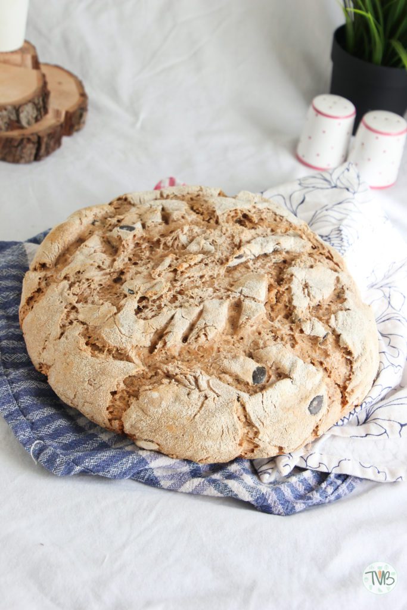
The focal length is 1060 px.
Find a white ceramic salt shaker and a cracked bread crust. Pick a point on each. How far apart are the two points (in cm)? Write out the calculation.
White ceramic salt shaker: at (326, 132), depth ≈ 99.3 cm
Cracked bread crust: at (198, 323), depth ≈ 69.3 cm
Offset across the image ≈ 21.0 cm
Depth offset = 99.3 - 69.3 = 30.0 cm
Total distance = sqrt(offset across the image^2 + depth offset^2) = sqrt(21.0^2 + 30.0^2) = 36.6 cm
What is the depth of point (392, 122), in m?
0.971
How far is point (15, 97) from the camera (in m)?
0.950
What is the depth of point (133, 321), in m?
0.690
